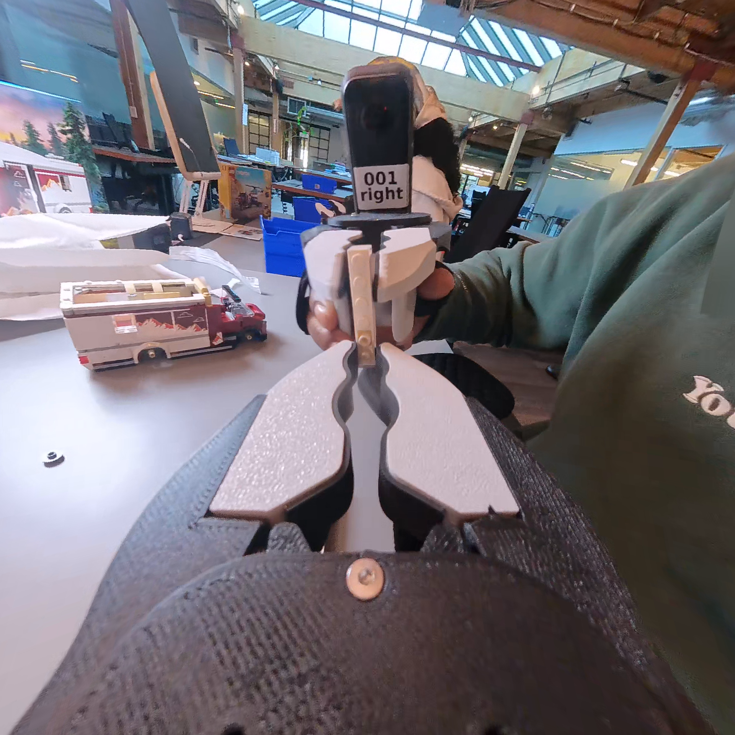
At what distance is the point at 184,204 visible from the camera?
97.2 cm

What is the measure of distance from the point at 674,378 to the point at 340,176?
3.862 m

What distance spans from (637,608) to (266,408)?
0.815 ft

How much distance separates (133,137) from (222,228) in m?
4.775

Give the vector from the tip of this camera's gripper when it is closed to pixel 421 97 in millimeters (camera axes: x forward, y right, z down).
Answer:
(1053, 209, -1039)

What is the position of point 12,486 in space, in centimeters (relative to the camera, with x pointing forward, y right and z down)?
(19.8, -22.8, 7.7)

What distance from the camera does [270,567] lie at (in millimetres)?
51

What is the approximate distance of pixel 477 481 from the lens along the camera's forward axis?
0.070 metres

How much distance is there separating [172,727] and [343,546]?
18.3cm

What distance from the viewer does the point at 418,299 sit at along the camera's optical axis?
0.215m

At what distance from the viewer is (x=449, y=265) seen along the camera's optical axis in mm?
382

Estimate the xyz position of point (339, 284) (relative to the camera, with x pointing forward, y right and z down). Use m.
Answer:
(0.125, -0.011, -0.034)

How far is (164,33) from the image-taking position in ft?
2.751

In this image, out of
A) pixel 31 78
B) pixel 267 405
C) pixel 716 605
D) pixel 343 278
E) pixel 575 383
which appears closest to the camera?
pixel 267 405

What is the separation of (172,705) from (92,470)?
248mm

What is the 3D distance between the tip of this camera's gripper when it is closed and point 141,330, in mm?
278

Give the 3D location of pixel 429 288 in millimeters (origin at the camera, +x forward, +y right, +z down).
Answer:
(203, 41, -52)

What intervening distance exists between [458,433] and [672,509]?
0.633ft

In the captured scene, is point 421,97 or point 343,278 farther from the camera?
point 421,97

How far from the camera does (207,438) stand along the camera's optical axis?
10.15 inches

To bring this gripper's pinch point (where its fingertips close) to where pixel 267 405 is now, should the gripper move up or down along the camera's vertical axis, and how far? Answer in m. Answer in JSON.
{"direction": "down", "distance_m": 0.020}

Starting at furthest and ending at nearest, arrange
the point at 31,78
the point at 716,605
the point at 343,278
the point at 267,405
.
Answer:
the point at 31,78, the point at 716,605, the point at 343,278, the point at 267,405

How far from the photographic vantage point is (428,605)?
4.7 cm

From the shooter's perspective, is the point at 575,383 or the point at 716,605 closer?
the point at 716,605

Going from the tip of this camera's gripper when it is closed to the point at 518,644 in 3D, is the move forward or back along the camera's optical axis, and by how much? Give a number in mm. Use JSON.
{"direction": "back", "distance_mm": 101}

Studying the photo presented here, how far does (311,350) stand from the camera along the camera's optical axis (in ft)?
1.347

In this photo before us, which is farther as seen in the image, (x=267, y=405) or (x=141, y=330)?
(x=141, y=330)
